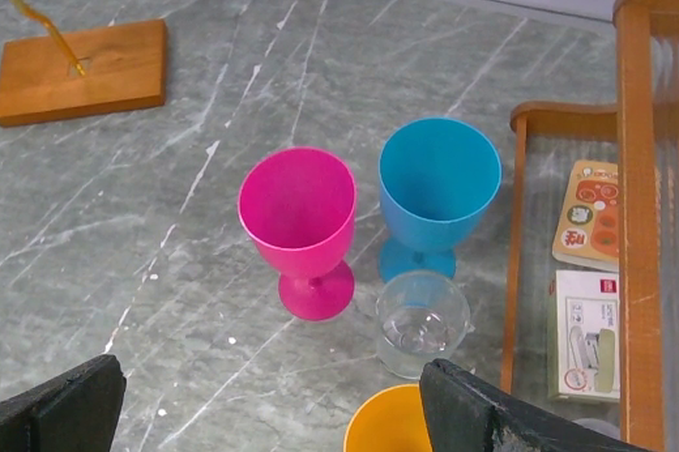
Scanning the photo from right to left, which object comes up first: the pink cup at (x=297, y=207) or the blue cup at (x=439, y=163)?
Answer:
The blue cup
In a mirror-image copy of this picture, where would the blue cup at (x=439, y=163) be relative to the pink cup at (x=297, y=207): right or left?
Answer:
Left
